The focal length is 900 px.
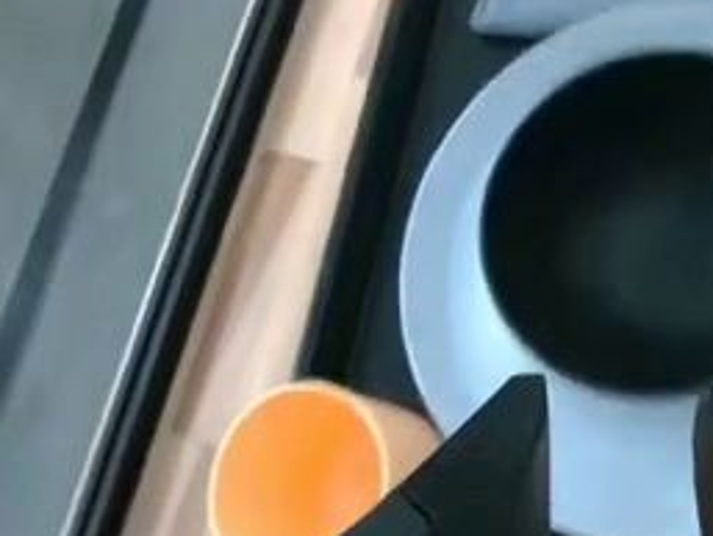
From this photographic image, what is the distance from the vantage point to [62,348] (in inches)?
73.69

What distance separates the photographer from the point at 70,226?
194.9 cm

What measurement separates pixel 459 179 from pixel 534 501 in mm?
397

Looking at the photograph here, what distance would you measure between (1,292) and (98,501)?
156.6cm

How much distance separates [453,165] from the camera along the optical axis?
1.555 ft

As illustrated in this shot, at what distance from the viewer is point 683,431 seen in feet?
1.292

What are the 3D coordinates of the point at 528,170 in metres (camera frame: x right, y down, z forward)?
(0.079, -0.044, 0.402)

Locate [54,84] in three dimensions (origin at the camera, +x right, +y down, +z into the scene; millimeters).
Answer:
(-630, -394, 2086)

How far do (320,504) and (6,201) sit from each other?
1.778 meters

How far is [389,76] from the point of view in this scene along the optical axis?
507 mm

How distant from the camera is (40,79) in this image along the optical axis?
2107 mm

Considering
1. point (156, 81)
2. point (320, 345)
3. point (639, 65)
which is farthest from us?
point (156, 81)

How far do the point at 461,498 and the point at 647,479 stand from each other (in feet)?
1.161

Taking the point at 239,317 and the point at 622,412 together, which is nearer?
the point at 622,412

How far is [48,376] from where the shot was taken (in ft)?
6.145

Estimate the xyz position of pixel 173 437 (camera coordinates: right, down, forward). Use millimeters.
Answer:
(-98, 94, 533)

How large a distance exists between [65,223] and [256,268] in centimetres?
151.5

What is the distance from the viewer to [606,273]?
42.9cm

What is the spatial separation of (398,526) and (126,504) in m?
0.493

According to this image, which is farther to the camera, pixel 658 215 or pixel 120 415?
pixel 120 415

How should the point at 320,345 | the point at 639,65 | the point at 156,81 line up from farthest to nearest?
the point at 156,81, the point at 320,345, the point at 639,65

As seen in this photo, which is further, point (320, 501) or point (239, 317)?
point (239, 317)

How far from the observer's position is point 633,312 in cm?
41.9
